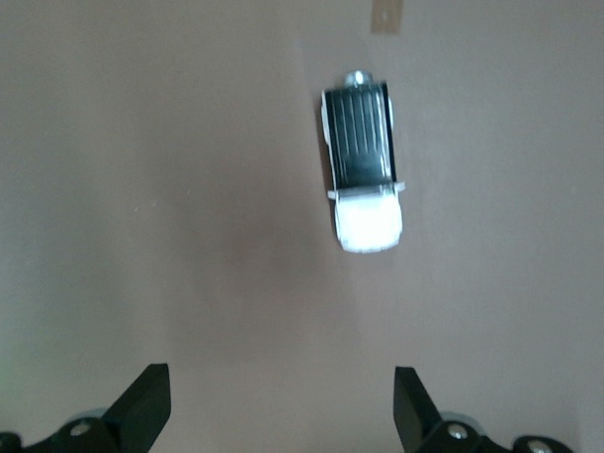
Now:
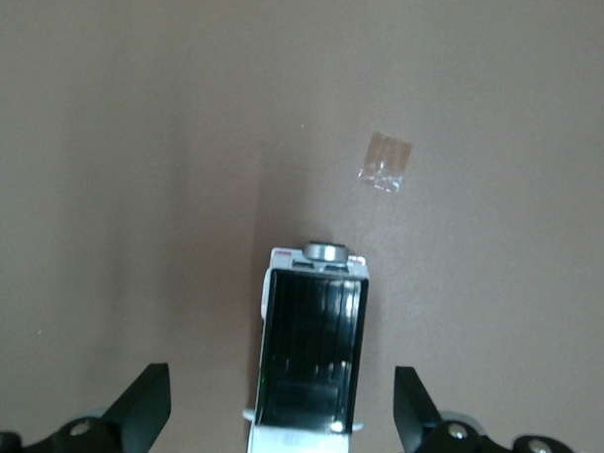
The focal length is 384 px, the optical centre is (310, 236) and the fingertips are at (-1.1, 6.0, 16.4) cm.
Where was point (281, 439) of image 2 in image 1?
[355, 203]
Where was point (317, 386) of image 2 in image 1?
[369, 156]
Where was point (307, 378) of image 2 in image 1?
[363, 156]
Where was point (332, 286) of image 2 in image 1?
[365, 93]
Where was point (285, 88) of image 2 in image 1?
out of view
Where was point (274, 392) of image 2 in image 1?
[343, 166]
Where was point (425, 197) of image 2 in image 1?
[420, 31]
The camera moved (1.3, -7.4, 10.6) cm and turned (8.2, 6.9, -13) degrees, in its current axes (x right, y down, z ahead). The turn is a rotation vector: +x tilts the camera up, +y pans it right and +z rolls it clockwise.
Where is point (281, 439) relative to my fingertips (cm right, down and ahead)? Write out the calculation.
In image 1: (355, 203)
Lens distortion: small
Corrected for the turn = (355, 203) rotated by (-8.2, -6.9, 13) degrees = (309, 263)
Parallax in y = 263 − 439 = -176 px
Pixels from centre = 263 − 236 = 27 px
Depth = (focal length × move down − pixels from centre × move ahead) / parallax = (384 × (-7.4) − 27 × 10.6) / (-176) = (-2841.6 − 286.2) / (-176) = -3127.8 / (-176) = 17.8 cm
Right of the camera = (x − centre x) × depth / focal length = (281 − 310) × 17.8 / 384 = -1.3 cm
Down from the camera = (y − centre y) × depth / focal length = (439 − 236) × 17.8 / 384 = 9.4 cm
From the fingertips = (right, down, depth) − fingertips = (-1.3, 9.4, 17.8) − (-1.1, 6.0, 16.4) = (-0.2, 3.4, 1.4) cm
Would closing now pinch that exact spot? no
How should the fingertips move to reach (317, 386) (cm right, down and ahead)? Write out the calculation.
In image 1: (369, 156)
Lens distortion: small
Corrected for the turn = (369, 156) rotated by (-8.2, -6.9, 13) degrees = (332, 222)
Parallax in y = 222 − 386 = -164 px
Pixels from centre = 222 − 236 = -14 px
Depth = (focal length × move down − pixels from centre × move ahead) / parallax = (384 × (-7.4) − (-14) × 10.6) / (-164) = (-2841.6 − (-148.4)) / (-164) = -2693.2 / (-164) = 16.4 cm
Right of the camera = (x − centre x) × depth / focal length = (317 − 310) × 16.4 / 384 = 0.3 cm
Down from the camera = (y − centre y) × depth / focal length = (386 − 236) × 16.4 / 384 = 6.4 cm
From the fingertips = (right, down, depth) − fingertips = (0.3, 6.4, 16.4) − (-1.1, 6.0, 16.4) = (1.4, 0.4, 0.0) cm
Would closing now pinch that exact spot? yes
